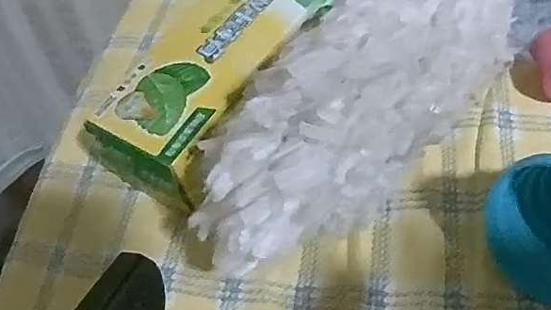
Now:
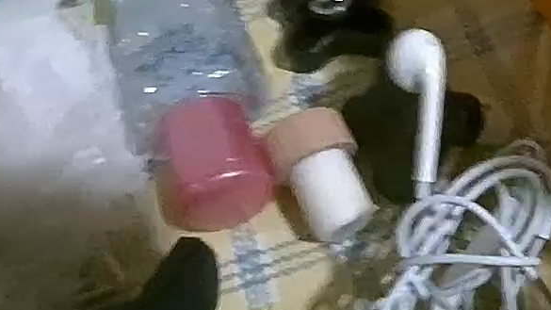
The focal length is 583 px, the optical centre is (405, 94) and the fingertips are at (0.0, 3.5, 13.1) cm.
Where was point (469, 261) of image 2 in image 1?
out of view
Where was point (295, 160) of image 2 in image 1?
out of view
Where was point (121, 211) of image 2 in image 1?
[497, 71]
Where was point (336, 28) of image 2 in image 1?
out of view
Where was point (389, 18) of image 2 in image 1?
out of view
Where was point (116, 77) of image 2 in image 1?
[513, 1]
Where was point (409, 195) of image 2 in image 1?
out of view
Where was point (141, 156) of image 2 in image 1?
[514, 49]
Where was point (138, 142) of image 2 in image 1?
[518, 39]
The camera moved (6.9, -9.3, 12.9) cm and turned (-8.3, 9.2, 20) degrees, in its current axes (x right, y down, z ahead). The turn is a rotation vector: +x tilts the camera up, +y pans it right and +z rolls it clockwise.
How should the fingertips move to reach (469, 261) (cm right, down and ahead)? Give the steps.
In image 1: out of view, so can't triangulate
Depth by eye ≈ 11.8 cm
Right of the camera = (x - centre x) * depth / focal length = (469 - 405) * 11.8 / 583 = 1.3 cm
Down from the camera = (y - centre y) * depth / focal length = (261 - 94) * 11.8 / 583 = 3.4 cm
From the fingertips = (right, down, depth) - fingertips = (1.3, 3.4, 11.8) - (0.0, 3.5, 13.1) = (1.3, -0.1, -1.3) cm
If I closed now, would that point be between the fingertips? yes
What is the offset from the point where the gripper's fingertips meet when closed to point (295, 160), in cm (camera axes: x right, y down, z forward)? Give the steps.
In image 1: out of view, so can't triangulate
Depth by eye ≈ 15.0 cm
Right of the camera = (x - centre x) * depth / focal length = (295 - 405) * 15.0 / 583 = -2.8 cm
Down from the camera = (y - centre y) * depth / focal length = (160 - 94) * 15.0 / 583 = 1.7 cm
From the fingertips = (right, down, depth) - fingertips = (-2.8, 1.7, 15.0) - (0.0, 3.5, 13.1) = (-2.8, -1.8, 1.9) cm
If I closed now, would that point be between the fingertips? no
